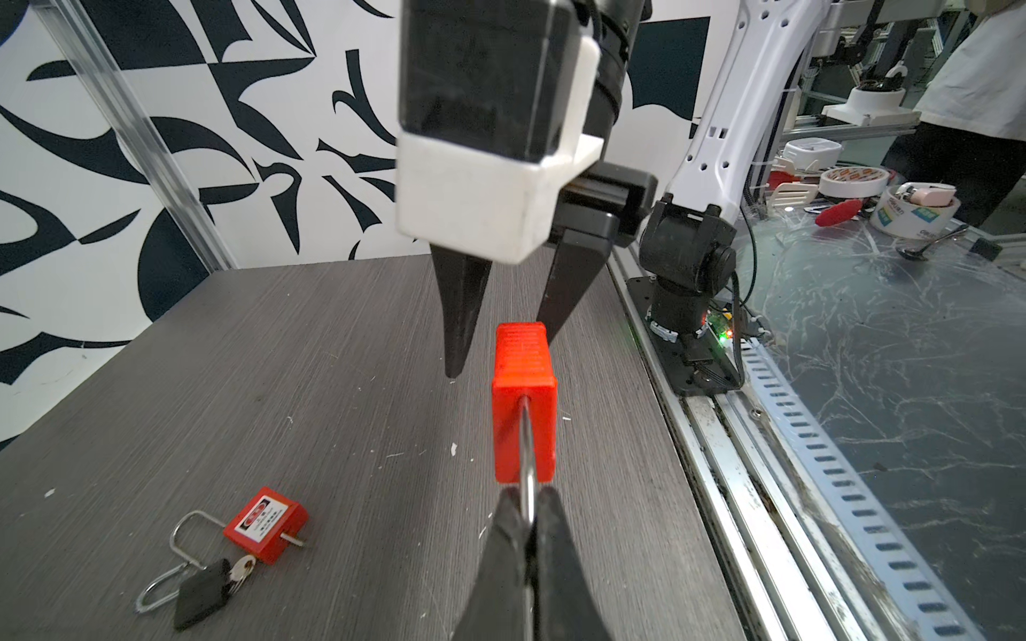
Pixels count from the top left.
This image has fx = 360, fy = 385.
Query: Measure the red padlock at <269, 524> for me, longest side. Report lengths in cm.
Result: 5.6 cm.
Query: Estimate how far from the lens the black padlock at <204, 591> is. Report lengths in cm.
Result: 26.2 cm.
